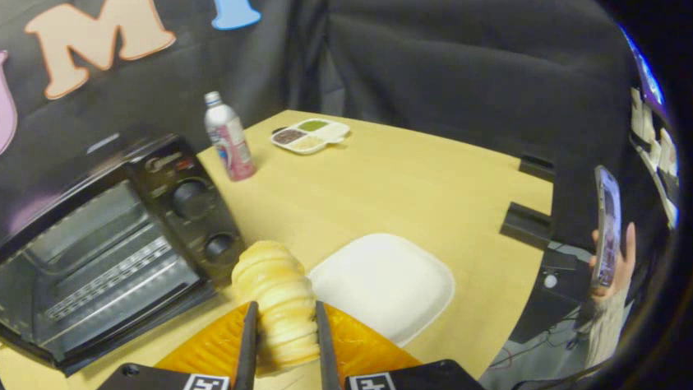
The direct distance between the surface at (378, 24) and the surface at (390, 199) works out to 75.7 cm.
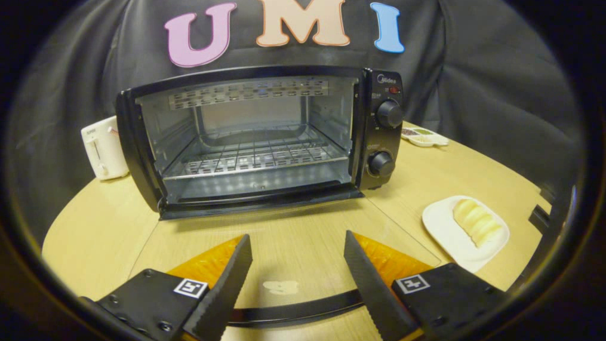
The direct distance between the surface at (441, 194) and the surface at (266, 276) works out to 31.2 cm.
